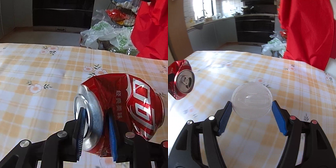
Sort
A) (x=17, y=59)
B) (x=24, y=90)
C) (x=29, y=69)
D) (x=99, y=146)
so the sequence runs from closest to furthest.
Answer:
(x=99, y=146) → (x=24, y=90) → (x=29, y=69) → (x=17, y=59)

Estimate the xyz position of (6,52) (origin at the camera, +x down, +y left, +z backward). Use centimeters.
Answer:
(-11.2, 29.0, -38.6)

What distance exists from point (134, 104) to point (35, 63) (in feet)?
1.023

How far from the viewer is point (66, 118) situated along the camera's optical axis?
0.235m

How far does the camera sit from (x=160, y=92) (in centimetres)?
30.9

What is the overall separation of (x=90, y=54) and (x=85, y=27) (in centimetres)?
149.6

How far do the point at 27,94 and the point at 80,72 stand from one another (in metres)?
0.151

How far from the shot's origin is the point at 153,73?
37.4 cm

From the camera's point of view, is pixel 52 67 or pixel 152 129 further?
pixel 52 67

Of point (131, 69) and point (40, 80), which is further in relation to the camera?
point (131, 69)

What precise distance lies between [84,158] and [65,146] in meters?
0.136

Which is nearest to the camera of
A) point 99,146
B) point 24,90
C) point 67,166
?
point 99,146

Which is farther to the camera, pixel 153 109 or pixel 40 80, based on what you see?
pixel 40 80

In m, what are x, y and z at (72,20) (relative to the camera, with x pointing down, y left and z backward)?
(-0.917, 0.190, -1.646)

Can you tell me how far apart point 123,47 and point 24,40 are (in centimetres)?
128.6

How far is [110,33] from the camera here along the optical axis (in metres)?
0.968

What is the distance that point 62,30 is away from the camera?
1.750 m

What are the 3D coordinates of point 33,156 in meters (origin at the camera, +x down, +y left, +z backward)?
(0.047, 0.034, -0.067)

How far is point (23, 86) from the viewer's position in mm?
280

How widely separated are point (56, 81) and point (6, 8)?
1.727 metres

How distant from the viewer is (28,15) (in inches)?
60.81

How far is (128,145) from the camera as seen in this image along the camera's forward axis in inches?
2.74

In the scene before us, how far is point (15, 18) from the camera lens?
155.6cm
